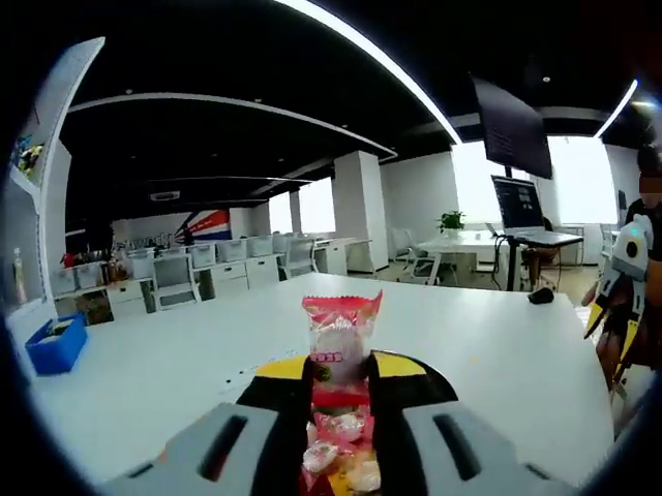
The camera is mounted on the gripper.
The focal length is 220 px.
The surface at (375, 236) and the surface at (226, 226): which is further from the camera?
Answer: The surface at (226, 226)
how far away is the surface at (348, 240) from the camera in this shot
Answer: 3.59 metres
distance camera the surface at (353, 420)
Answer: 0.16 metres
